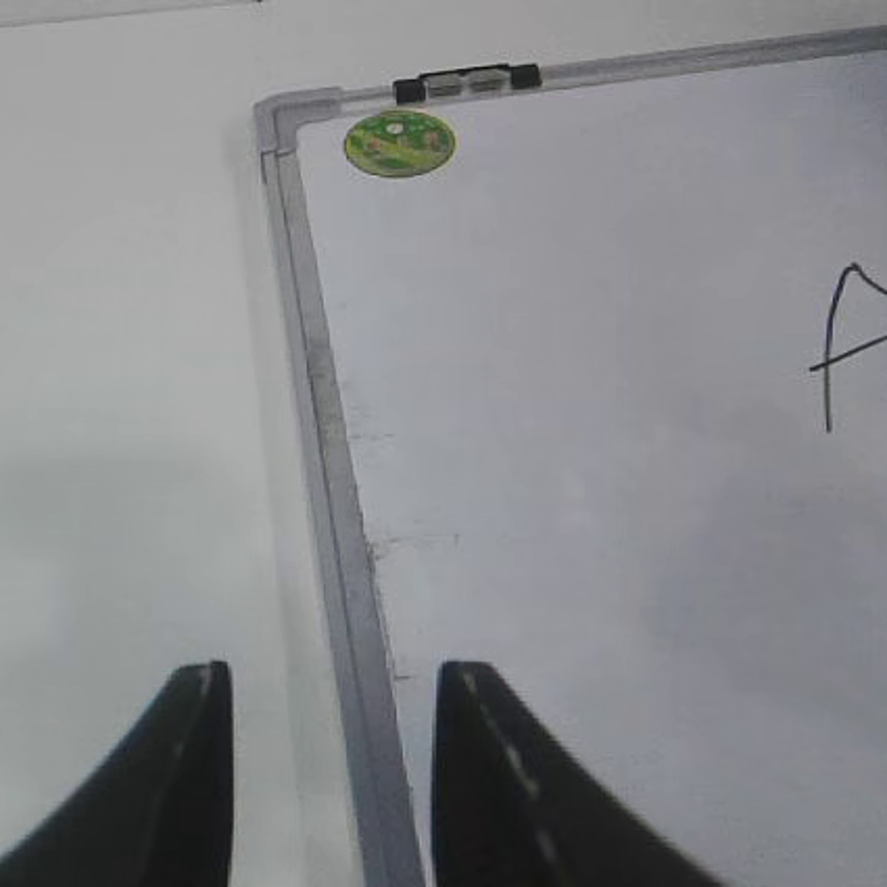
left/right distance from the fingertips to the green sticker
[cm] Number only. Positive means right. 3.4
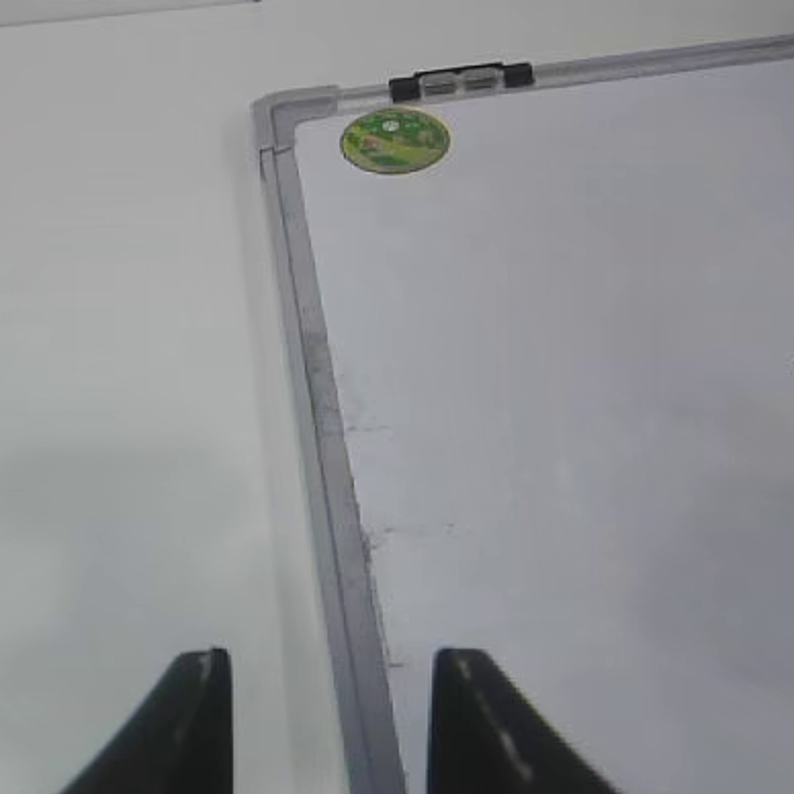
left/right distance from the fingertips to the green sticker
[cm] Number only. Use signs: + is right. 3.4
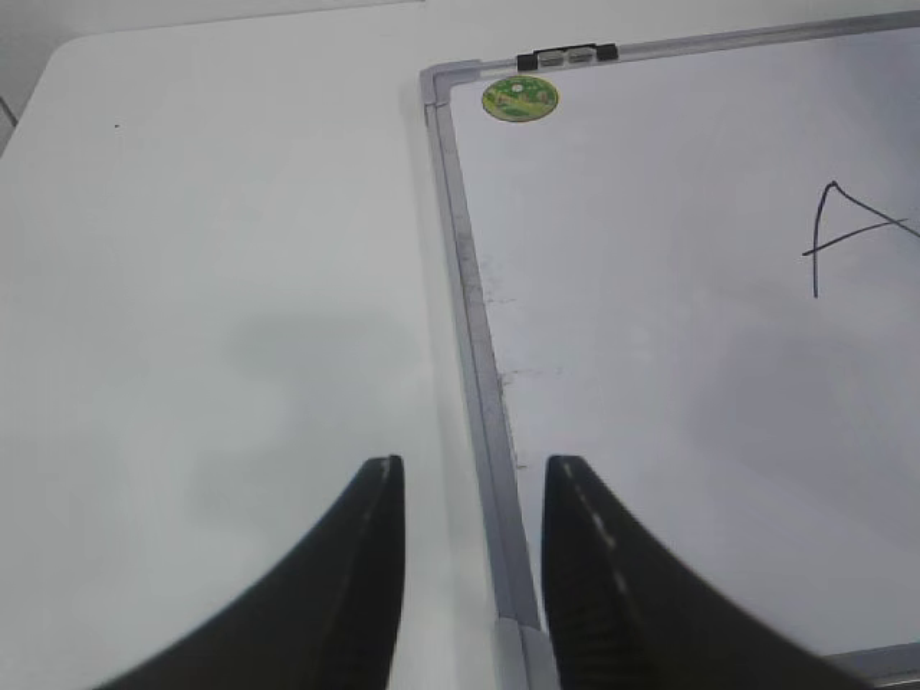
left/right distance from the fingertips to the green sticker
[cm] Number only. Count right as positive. 3.4
